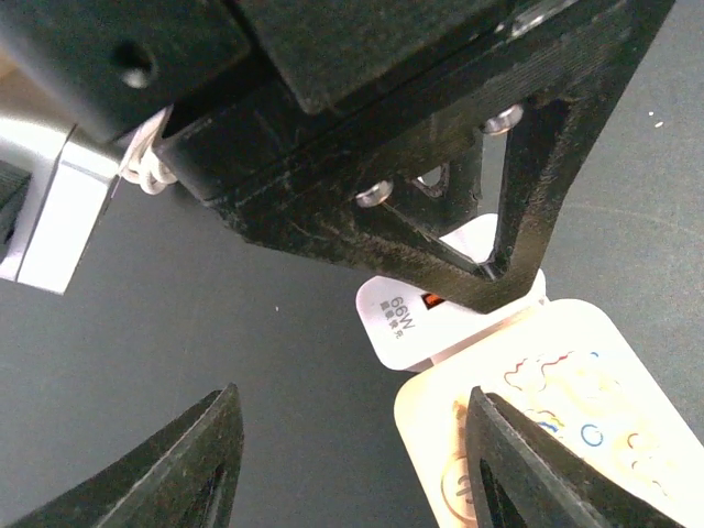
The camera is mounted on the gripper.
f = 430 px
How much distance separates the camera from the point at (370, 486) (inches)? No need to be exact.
The point at (370, 486) sits 8 inches from the camera.
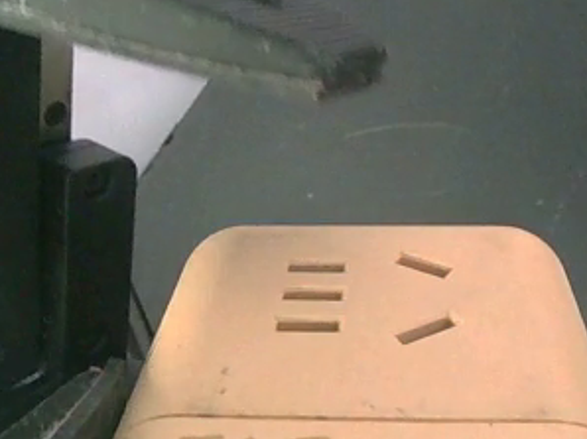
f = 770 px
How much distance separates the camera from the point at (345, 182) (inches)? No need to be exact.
The point at (345, 182) sits 17 inches from the camera.
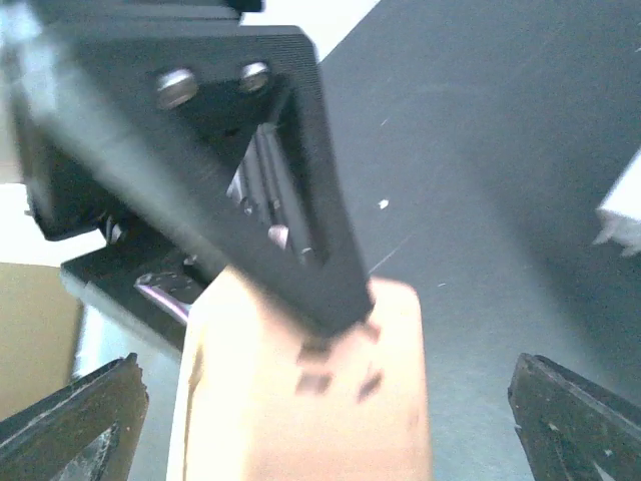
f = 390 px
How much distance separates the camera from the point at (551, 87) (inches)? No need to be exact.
The point at (551, 87) sits 11 inches from the camera.
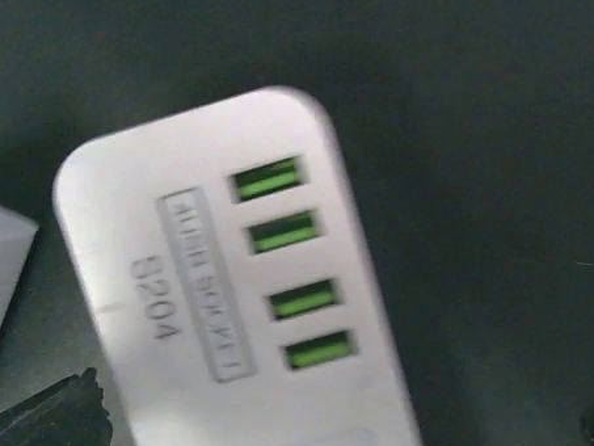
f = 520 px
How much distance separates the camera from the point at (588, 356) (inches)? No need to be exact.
The point at (588, 356) sits 5 inches from the camera.
